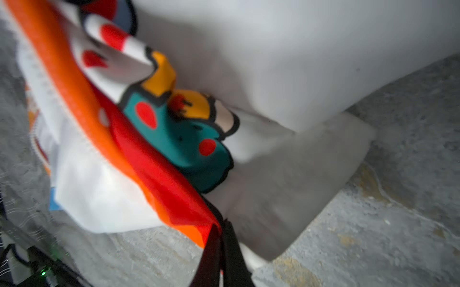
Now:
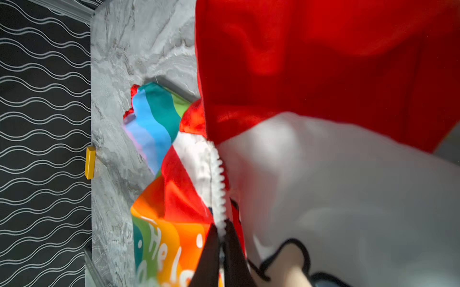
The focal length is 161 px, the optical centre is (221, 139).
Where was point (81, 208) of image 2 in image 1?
out of view
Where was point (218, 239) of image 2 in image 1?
on the gripper
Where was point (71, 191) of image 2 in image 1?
out of view
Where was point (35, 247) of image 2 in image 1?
out of view
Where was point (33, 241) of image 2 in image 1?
out of view
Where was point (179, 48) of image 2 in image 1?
out of view
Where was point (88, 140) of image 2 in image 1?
out of view
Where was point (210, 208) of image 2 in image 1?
moved
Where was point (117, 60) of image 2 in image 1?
out of view
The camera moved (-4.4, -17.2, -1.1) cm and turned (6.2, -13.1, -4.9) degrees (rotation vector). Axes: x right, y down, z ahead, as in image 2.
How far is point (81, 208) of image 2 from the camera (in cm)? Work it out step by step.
Same point in image 1: out of view, so can't triangulate
Depth ≈ 55.0 cm
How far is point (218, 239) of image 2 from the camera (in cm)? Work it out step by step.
Same point in image 1: it moves with the camera, so can't triangulate
Depth ≈ 7.9 cm
